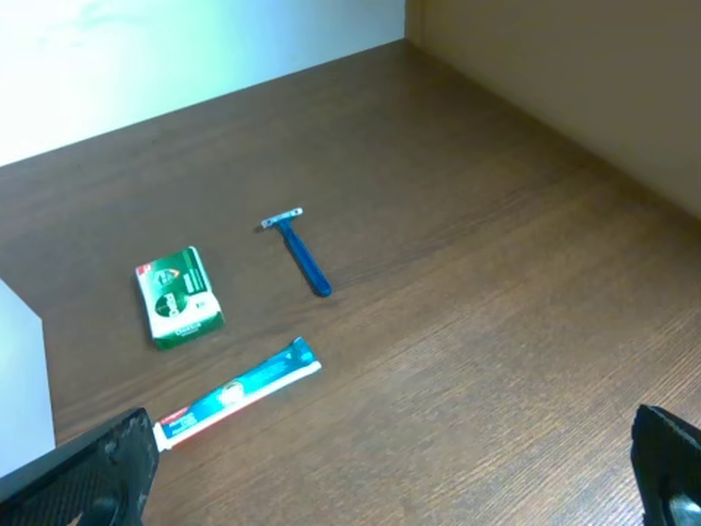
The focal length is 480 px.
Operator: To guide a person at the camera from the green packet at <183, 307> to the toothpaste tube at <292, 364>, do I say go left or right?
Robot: right
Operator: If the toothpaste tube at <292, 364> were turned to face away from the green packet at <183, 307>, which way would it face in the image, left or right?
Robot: right
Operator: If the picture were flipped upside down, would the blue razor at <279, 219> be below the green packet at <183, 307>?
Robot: yes
